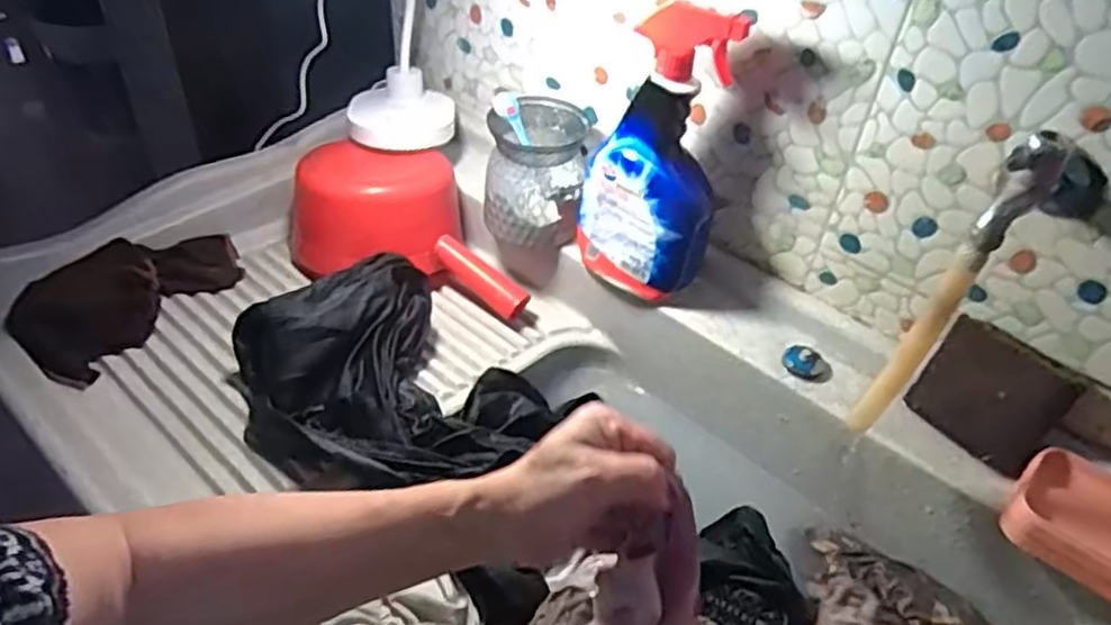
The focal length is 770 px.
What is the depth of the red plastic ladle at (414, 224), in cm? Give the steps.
Endpoints: (289, 242), (530, 296)
True size ~ 26.2 cm
Size in the image = sqrt((530 - 289)**2 + (296 - 242)**2) = 247 px
Distance = focal length * true size / size in the image = 770 * 26.2 / 247 = 81.7 cm
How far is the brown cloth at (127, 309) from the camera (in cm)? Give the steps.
Endpoints: (38, 367), (228, 235)
True size ~ 22.1 cm
Size in the image = sqrt((228 - 38)**2 + (367 - 235)**2) = 231 px
Distance = focal length * true size / size in the image = 770 * 22.1 / 231 = 73.7 cm
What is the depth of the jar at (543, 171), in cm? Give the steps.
Endpoints: (534, 95), (534, 247)
True size ~ 15.8 cm
Size in the image = 247 - 95 = 152 px
Distance = focal length * true size / size in the image = 770 * 15.8 / 152 = 80.0 cm
